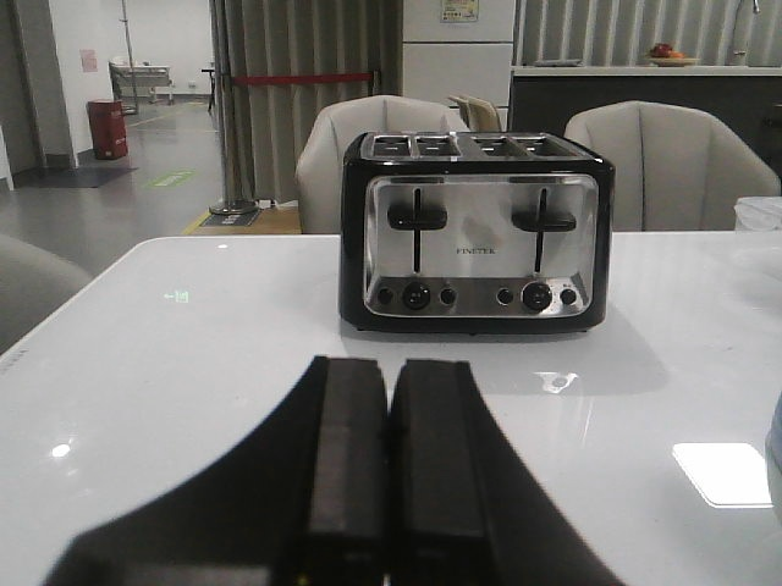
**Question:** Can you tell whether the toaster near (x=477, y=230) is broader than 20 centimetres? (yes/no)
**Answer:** Yes.

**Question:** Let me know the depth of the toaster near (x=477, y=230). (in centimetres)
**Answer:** 55.9 centimetres.

